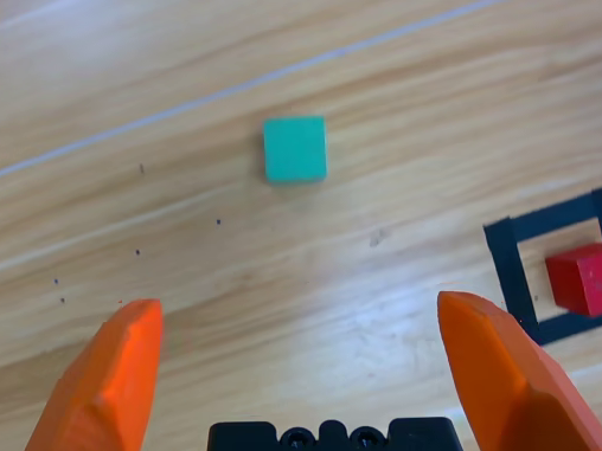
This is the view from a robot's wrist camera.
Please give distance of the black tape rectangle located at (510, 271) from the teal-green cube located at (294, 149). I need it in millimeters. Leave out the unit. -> 189
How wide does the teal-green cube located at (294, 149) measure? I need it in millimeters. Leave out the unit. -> 41
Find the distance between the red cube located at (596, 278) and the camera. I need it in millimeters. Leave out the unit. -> 310
